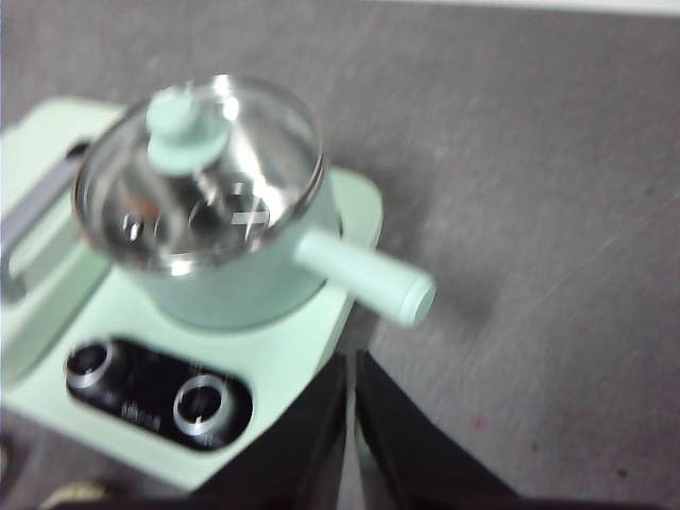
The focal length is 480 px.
Distance of the point at column 37, row 460 from the lens?
[A] 49 in [B] 94 in [C] 26 in [D] 14 in
[D]
distance from camera to the point at column 308, row 200?
[A] 6 in [B] 1 in [C] 3 in [D] 11 in
[D]
How far are the point at column 585, row 192 and the point at column 37, row 460 from each other?
[A] 112 in [B] 19 in [C] 35 in [D] 62 in
[B]
Is the point at column 585, row 192 set back farther from the camera than the point at column 511, row 482?
[A] No [B] Yes
[B]
